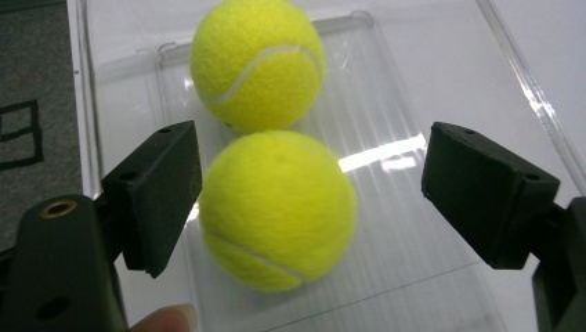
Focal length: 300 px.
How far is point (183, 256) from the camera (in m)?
0.154
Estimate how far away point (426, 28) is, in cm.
21.3
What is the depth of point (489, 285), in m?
0.161
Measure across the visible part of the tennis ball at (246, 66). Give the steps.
Physical span ≈ 6.0 cm
Opposite edges: (191, 66), (324, 66)
Span in the image = 324 - 191 = 133 px
